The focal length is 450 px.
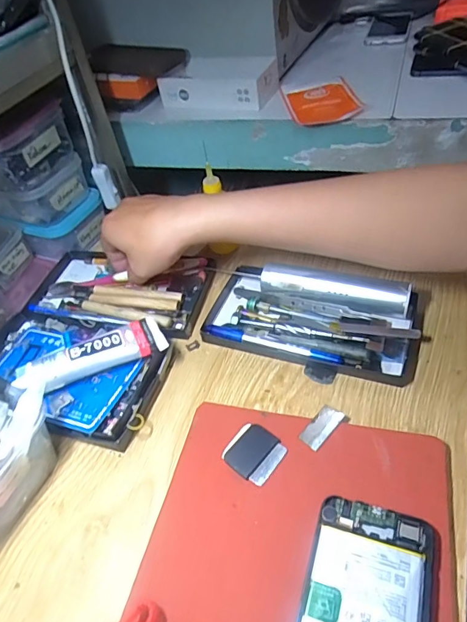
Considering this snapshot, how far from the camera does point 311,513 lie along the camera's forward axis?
31.5cm

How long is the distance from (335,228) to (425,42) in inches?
16.01

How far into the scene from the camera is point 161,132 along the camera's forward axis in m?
0.627

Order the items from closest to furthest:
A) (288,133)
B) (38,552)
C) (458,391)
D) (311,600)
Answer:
1. (311,600)
2. (38,552)
3. (458,391)
4. (288,133)

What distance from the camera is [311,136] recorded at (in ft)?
1.867

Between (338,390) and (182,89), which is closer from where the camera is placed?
(338,390)

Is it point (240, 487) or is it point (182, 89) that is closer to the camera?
point (240, 487)

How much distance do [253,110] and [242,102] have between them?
1.7 cm

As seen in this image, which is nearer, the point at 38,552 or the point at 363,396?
the point at 38,552

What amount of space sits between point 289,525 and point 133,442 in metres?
0.148

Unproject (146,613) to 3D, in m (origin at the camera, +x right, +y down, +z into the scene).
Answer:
(-0.054, 0.186, 0.278)

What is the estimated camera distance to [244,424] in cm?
36.7

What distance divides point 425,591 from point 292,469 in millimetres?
111

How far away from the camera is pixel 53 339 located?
1.465ft

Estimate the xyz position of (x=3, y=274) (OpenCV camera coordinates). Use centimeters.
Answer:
(-30.0, -4.7, 59.0)

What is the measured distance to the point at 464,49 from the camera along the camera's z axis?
55.1 cm

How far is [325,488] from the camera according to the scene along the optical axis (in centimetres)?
32.4

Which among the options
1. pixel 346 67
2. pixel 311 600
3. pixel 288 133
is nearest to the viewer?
pixel 311 600

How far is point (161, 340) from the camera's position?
0.408 meters

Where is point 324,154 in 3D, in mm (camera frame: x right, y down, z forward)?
(118, -204, 585)

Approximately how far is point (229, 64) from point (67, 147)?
0.826 ft

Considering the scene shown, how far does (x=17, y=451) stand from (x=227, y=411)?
162 mm

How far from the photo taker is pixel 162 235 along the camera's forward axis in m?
0.397
